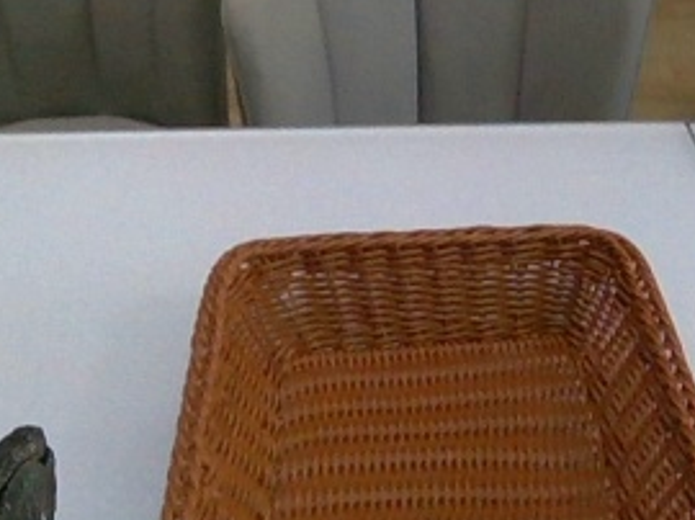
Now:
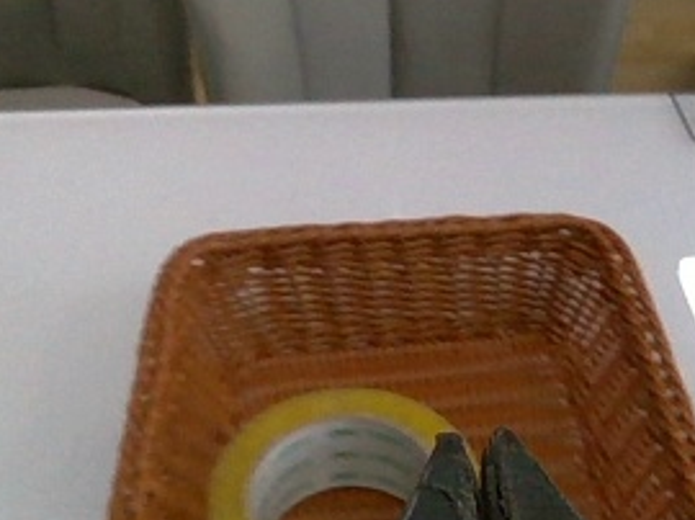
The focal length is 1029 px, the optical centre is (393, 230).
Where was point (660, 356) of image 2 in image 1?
[671, 352]
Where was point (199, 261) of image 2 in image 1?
[246, 264]
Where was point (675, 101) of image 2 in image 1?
[690, 128]
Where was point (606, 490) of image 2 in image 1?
[621, 475]
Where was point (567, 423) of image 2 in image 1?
[585, 417]
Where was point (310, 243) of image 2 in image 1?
[348, 249]
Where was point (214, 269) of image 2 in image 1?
[260, 272]
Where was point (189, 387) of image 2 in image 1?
[237, 377]
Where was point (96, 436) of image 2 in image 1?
[149, 424]
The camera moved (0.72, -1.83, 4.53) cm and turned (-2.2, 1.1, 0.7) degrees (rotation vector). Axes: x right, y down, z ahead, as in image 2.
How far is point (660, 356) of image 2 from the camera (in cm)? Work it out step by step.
In image 1: (671, 352)
Lens distortion: small
Corrected for the turn = (671, 352) rotated by (2.2, -1.1, -0.7) degrees = (650, 308)
Parallax in y = 308 − 356 = -48 px
Pixels from centre = 308 − 230 = 78 px
Depth = (focal length × move down − pixels from centre × move ahead) ÷ parallax = (1029 × (-1.83) − 78 × 4.53) ÷ (-48) = (-1883.07 − 353.34) ÷ (-48) = -2236.41 ÷ (-48) = 46.6 cm
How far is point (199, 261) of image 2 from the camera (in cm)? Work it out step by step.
In image 1: (246, 264)
Lens distortion: small
Corrected for the turn = (246, 264) rotated by (2.2, -1.1, -0.7) degrees = (226, 226)
Parallax in y = 226 − 261 = -35 px
Pixels from centre = 226 − 230 = -4 px
Depth = (focal length × move down − pixels from centre × move ahead) ÷ parallax = (1029 × (-1.83) − (-4) × 4.53) ÷ (-35) = (-1883.07 − (-18.12)) ÷ (-35) = -1864.95 ÷ (-35) = 53.3 cm
